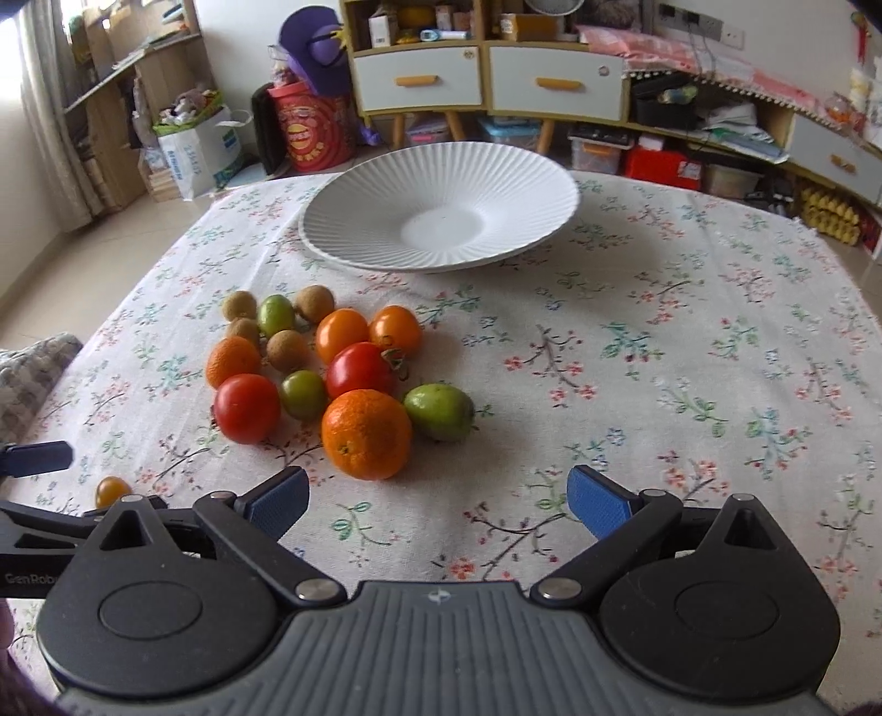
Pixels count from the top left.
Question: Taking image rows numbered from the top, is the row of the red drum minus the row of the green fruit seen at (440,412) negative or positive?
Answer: Negative.

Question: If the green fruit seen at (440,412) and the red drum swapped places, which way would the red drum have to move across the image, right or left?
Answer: Right.

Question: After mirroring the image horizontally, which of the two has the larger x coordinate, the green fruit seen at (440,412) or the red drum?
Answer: The red drum.

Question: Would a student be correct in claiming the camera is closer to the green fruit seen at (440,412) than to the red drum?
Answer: Yes.

